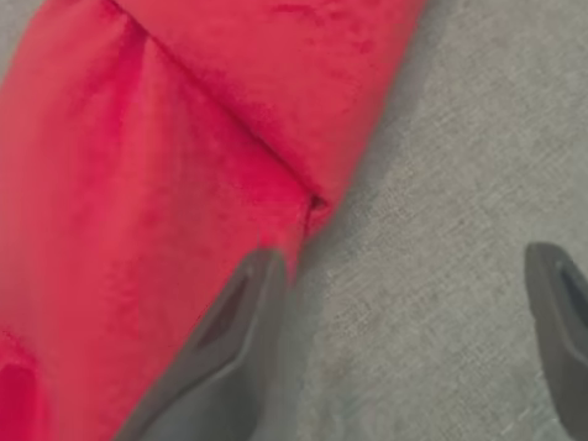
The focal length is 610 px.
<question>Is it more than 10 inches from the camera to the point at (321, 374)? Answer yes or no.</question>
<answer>no</answer>
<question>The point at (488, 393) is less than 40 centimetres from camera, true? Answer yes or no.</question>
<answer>yes</answer>
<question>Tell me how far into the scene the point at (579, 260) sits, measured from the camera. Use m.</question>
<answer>0.148</answer>
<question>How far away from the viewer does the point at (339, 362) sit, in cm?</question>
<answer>14.7</answer>
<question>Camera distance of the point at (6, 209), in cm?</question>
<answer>13.5</answer>
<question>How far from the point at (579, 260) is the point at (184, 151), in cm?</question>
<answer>10.0</answer>
